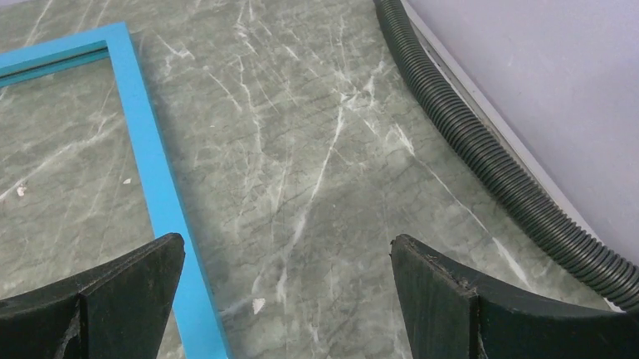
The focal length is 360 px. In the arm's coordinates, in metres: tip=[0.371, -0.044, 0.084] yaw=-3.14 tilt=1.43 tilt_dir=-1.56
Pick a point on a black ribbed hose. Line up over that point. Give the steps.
Black ribbed hose: pixel (598, 267)
Going straight down, the gripper lands at: (297, 298)
Offset right in the picture ≈ 0.175 m
Offset up in the picture ≈ 0.012 m
Picture right, in the arm's axes = (cos(yaw), sin(yaw)) = (cos(-3.14), sin(-3.14)) = (-1.000, -0.002)
Picture up, in the arm's axes = (-sin(yaw), cos(yaw)) = (0.002, -1.000)
Move = offset right × picture right + offset up × picture up = 0.175 × (-1.000, -0.002) + 0.012 × (0.002, -1.000) = (-0.175, -0.012) m
Goal = tip + move = (0.371, -0.044) + (-0.175, -0.012) = (0.196, -0.056) m
Distance to move = √((-0.175)² + (-0.012)²) = 0.175 m
Lined up before the move (within 0.02 m)? 0.175 ≥ 0.02, so no
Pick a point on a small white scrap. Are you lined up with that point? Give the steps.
Small white scrap: pixel (259, 302)
Going straight down, the gripper lands at: (297, 298)
Offset right in the picture ≈ -0.023 m
Offset up in the picture ≈ -0.003 m
Picture right, in the arm's axes = (cos(yaw), sin(yaw)) = (cos(-3.14), sin(-3.14)) = (-1.000, -0.002)
Picture up, in the arm's axes = (-sin(yaw), cos(yaw)) = (0.002, -1.000)
Move = offset right × picture right + offset up × picture up = -0.023 × (-1.000, -0.002) + (-0.003) × (0.002, -1.000) = (0.023, 0.003) m
Goal = tip + move = (0.371, -0.044) + (0.023, 0.003) = (0.394, -0.041) m
Distance to move = √(0.023² + 0.003²) = 0.023 m
Lined up (within 0.02 m)? 0.023 ≥ 0.02, so no
